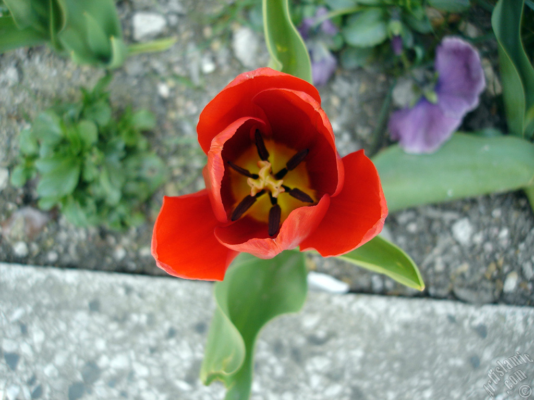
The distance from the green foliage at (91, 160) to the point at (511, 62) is 205 mm.
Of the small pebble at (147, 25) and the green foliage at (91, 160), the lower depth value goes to the green foliage.
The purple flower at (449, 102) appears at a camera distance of 280 mm.
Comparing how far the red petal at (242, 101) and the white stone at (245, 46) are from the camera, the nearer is the red petal.
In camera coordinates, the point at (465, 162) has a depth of 277 mm.
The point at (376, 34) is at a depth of 285 mm.
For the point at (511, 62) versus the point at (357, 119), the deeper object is the point at (357, 119).
